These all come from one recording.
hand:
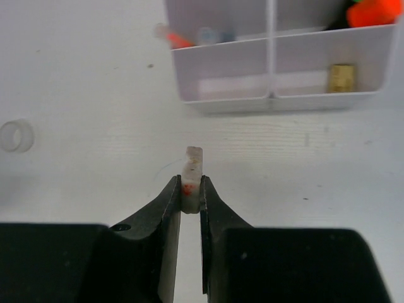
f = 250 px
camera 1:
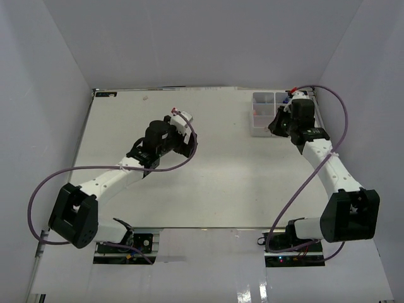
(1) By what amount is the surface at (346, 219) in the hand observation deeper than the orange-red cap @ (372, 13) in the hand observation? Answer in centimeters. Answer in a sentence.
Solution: Behind the orange-red cap @ (372, 13) in the hand observation, at a greater camera distance, sits the surface at (346, 219) in the hand observation, by 8.7 centimeters.
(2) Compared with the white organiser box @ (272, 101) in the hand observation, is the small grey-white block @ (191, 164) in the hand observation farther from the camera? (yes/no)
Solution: no
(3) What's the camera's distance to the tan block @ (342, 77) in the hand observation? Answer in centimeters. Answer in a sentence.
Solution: In camera coordinates, the tan block @ (342, 77) in the hand observation has a depth of 26.6 centimeters.
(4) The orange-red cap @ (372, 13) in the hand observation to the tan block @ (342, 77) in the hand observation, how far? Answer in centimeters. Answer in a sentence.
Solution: The segment joining the orange-red cap @ (372, 13) in the hand observation and the tan block @ (342, 77) in the hand observation has a length of 8.2 centimeters.
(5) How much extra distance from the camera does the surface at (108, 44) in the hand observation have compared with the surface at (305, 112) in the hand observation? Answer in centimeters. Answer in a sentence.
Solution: With the surface at (305, 112) in the hand observation set to zero depth, the surface at (108, 44) in the hand observation sits at 7.3 centimeters.
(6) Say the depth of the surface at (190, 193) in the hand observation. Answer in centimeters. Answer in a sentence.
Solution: The range from the camera to the surface at (190, 193) in the hand observation is 13.2 centimeters.
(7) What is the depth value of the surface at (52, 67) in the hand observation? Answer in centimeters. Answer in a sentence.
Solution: From where the picture was taken, the surface at (52, 67) in the hand observation is about 39.1 centimeters away.
